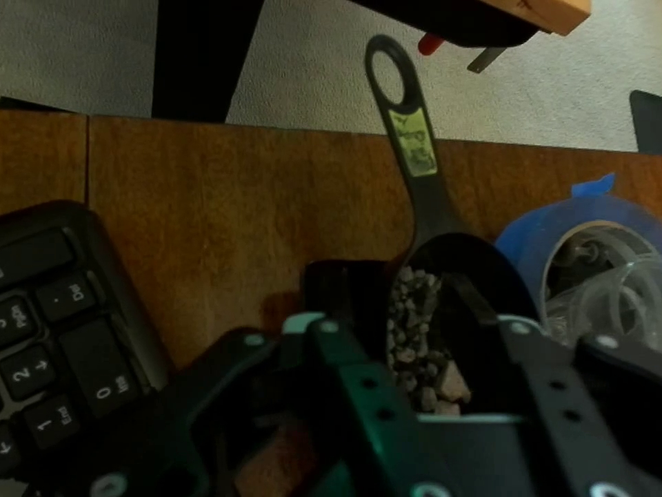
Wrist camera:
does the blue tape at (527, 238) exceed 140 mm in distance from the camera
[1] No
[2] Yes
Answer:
2
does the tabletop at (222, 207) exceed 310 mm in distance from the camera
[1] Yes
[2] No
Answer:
2
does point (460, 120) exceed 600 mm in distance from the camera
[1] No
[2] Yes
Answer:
2
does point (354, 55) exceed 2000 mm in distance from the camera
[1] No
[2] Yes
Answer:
1
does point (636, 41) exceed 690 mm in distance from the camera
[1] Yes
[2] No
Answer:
1
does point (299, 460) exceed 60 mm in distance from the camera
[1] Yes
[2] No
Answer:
1
